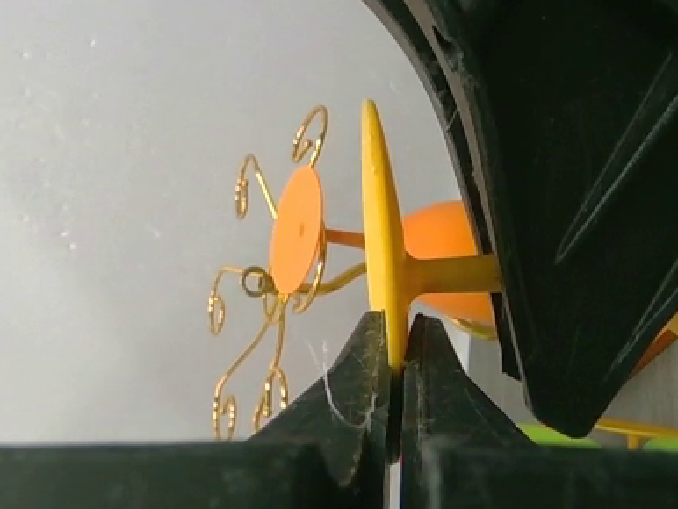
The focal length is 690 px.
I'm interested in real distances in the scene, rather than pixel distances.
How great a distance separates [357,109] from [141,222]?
28.8 cm

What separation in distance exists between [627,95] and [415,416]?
2.81 inches

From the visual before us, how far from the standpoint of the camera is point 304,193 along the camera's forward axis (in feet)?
1.312

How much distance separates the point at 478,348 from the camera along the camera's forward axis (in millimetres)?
810

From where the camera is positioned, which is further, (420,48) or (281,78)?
(281,78)

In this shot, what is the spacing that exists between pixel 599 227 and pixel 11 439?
68.8 centimetres

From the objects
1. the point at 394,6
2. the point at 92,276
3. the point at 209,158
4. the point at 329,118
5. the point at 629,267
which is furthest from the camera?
the point at 329,118

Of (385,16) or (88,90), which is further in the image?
(88,90)

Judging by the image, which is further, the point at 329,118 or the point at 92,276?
the point at 329,118

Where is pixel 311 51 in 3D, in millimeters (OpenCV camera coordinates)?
(-31, -243, 828)

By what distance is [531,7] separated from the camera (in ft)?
0.376

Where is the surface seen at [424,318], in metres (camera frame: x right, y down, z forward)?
(0.017, 0.013, 0.135)

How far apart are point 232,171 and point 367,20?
26.5 cm

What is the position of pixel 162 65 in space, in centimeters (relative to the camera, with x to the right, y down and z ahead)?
(-19.0, -20.5, 76.4)

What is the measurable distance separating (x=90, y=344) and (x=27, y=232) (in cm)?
12.6

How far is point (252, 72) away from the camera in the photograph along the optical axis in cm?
79.8

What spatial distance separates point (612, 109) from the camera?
119 millimetres

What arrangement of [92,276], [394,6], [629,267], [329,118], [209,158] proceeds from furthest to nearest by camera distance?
[329,118] > [209,158] > [92,276] > [394,6] > [629,267]

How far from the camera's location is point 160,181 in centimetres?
75.2

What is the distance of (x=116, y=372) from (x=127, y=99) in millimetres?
286

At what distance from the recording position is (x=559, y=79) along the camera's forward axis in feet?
0.387

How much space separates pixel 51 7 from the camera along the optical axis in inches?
28.69

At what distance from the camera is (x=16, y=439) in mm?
685
